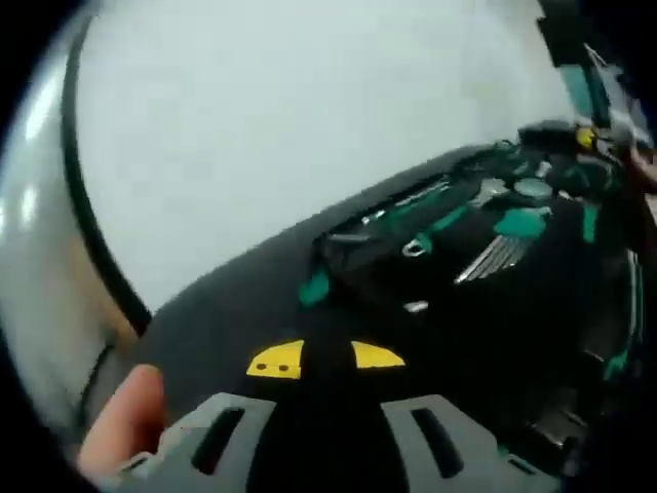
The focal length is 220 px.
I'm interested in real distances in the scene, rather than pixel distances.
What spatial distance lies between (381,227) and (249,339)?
0.635ft

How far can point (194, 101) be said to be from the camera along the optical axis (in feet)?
1.175

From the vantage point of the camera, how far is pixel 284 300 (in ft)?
0.798

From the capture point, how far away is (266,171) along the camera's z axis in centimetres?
48.6

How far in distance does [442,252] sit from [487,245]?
39 millimetres

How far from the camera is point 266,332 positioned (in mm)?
204

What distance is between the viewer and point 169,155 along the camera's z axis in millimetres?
380

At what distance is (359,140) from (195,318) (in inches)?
22.36

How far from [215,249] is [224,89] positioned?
0.403 meters

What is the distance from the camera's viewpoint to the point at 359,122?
526 mm

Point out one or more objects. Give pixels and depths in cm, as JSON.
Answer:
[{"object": "toolbox", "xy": [484, 236], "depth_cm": 15.1}, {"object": "black bench", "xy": [227, 307], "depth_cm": 28.8}]

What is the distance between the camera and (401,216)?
25.6 centimetres

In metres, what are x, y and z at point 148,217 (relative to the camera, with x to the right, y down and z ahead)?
(-0.460, -0.071, 0.396)

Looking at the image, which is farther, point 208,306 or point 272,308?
point 208,306

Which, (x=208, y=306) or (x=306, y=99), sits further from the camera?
(x=306, y=99)

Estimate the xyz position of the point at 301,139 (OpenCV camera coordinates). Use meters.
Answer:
(-0.076, -0.264, 0.490)

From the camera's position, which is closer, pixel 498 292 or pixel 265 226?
pixel 498 292

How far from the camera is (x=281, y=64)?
400mm
